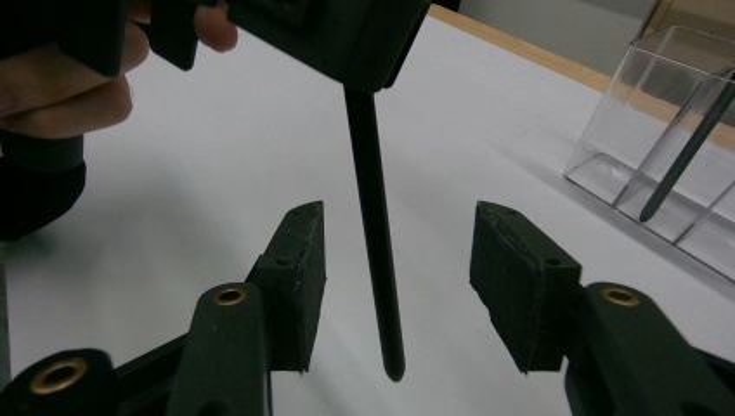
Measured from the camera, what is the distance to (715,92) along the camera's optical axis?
0.637 feet

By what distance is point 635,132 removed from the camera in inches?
9.16

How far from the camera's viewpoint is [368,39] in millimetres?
84

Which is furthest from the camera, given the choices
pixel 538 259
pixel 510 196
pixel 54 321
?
pixel 510 196

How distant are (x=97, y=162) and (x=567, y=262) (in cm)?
32.0

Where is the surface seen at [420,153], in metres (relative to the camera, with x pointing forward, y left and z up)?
(0.305, -0.043, 0.044)

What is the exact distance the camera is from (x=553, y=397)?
0.572 feet

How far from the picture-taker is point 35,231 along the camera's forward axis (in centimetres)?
23.1

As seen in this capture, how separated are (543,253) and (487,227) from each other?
1.9 cm

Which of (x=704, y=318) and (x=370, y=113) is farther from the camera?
(x=704, y=318)

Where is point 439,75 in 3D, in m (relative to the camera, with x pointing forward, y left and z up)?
(0.404, -0.078, 0.142)

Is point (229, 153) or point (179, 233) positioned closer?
point (179, 233)

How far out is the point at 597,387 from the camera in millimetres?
63

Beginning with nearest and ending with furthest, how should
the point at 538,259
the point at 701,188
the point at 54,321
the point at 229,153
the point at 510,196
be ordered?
1. the point at 538,259
2. the point at 54,321
3. the point at 701,188
4. the point at 510,196
5. the point at 229,153

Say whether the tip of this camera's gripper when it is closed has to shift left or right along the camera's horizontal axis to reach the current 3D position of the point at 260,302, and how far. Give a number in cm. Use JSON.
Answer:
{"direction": "left", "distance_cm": 2.8}

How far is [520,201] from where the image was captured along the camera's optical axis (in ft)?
0.88

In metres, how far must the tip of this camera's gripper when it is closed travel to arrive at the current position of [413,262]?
0.12

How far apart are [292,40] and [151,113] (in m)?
0.30

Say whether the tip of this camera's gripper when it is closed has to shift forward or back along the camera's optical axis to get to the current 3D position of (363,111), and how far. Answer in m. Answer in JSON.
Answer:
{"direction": "back", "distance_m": 0.022}

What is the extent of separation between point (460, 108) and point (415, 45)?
14.6 cm

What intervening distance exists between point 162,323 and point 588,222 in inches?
10.58

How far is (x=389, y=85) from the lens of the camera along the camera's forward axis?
0.10 m

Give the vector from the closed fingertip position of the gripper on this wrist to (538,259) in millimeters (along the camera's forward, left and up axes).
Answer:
(-38, -25, -4)

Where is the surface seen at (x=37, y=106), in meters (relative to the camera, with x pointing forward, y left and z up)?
(0.152, 0.134, 0.041)

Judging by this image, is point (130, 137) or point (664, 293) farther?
point (130, 137)

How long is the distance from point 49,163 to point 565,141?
1.167 feet

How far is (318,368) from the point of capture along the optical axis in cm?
18.0
